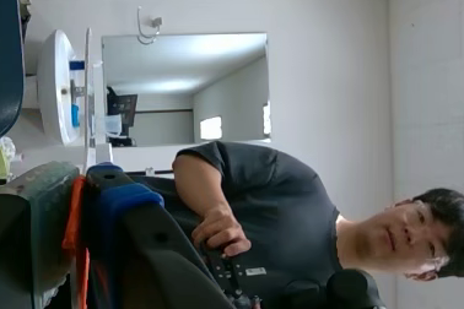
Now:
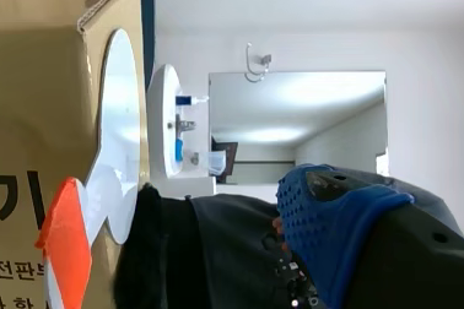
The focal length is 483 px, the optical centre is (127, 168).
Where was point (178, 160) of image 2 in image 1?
[75, 125]
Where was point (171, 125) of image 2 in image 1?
[65, 91]
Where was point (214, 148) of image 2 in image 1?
[111, 109]
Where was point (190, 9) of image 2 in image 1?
out of view
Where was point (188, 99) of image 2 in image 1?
[82, 64]
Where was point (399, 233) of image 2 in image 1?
on the gripper
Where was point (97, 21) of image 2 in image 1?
out of view
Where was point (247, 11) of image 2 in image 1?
out of view
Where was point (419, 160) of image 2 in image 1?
[297, 115]
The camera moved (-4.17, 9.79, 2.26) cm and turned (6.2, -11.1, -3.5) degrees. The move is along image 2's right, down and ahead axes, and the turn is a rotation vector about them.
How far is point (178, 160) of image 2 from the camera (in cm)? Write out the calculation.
In image 1: (75, 125)
Lens distortion: small
Corrected for the turn = (75, 125) rotated by (-6.2, 11.1, 3.5) degrees = (170, 177)
Disparity in y = 177 − 160 = 17 px
Pixels from centre = 177 − 168 = 9 px
Depth = (focal length × move down − pixels from centre × move ahead) ÷ disparity = (483 × 9.79 − 9 × 2.26) ÷ 17 = (4728.57 − 20.34) ÷ 17 = 4708.23 ÷ 17 = 277.0 cm
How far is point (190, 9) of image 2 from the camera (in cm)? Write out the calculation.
In image 1: out of view, so can't triangulate
Depth by eye ≈ 248.3 cm
